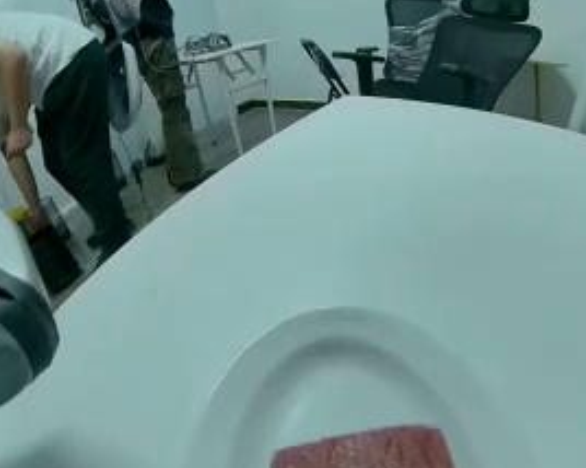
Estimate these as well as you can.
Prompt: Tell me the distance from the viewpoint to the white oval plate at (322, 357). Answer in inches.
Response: I'd estimate 5.7 in.

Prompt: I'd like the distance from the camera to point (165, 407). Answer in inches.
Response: 5.9 in from the camera.

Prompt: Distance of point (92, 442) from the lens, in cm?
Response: Point (92, 442) sits about 14.0 cm away.

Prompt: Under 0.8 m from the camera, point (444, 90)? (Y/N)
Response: N

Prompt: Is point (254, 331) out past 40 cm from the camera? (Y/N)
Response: N

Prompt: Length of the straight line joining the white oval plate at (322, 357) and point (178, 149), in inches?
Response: Somewhere around 95.2 in.

